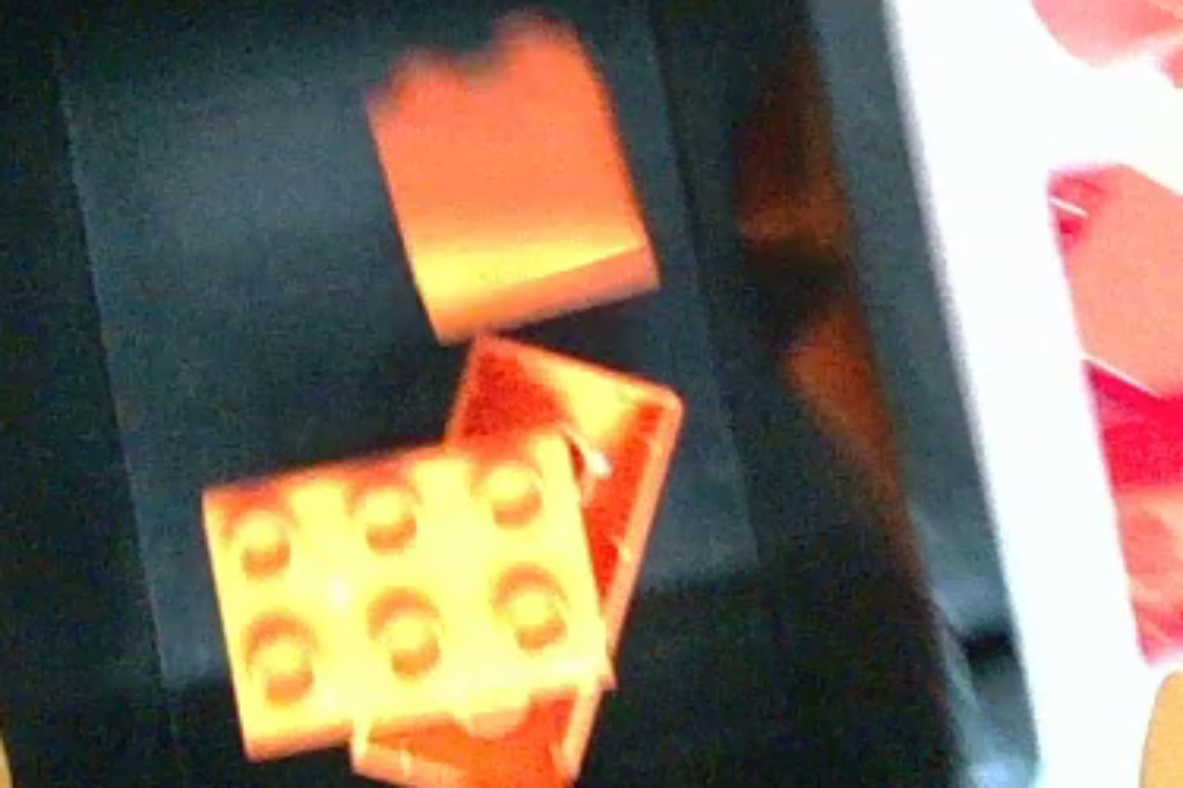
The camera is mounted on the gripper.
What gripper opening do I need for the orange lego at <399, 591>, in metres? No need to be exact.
0.03
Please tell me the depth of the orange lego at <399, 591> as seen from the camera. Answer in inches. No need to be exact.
6
